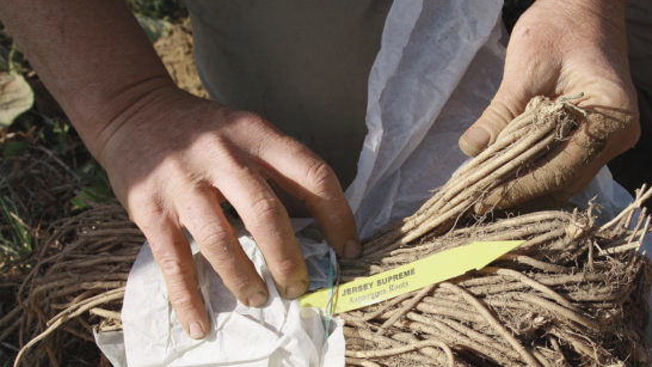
Input: Does the yellow plastic plant label located at [410, 276] surpass 0.03m in width? True or false?
Output: False
Input: What's the end-to-end length of the yellow plastic plant label located at [410, 276], in meters?
Output: 0.145
